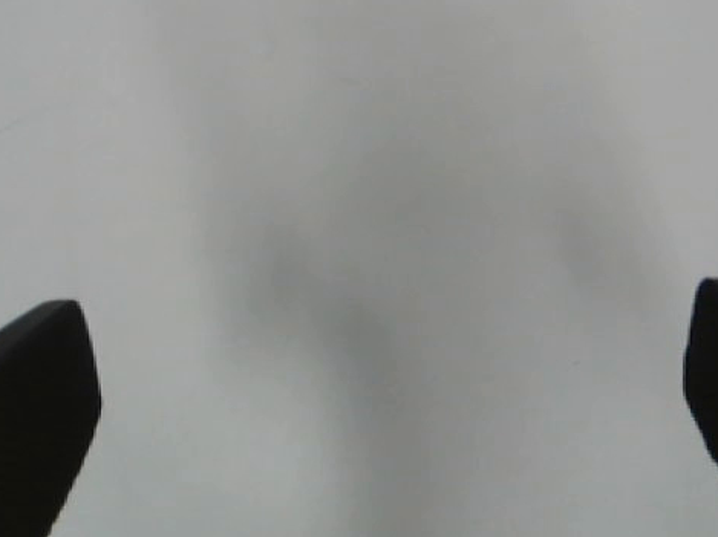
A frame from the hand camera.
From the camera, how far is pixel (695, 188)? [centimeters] about 28.0 centimeters
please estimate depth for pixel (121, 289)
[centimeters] about 28.1 centimeters
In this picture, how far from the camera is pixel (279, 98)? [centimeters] about 28.2 centimeters
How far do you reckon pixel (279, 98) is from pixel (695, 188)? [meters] about 0.161 meters
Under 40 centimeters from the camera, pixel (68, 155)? yes
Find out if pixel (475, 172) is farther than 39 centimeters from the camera no
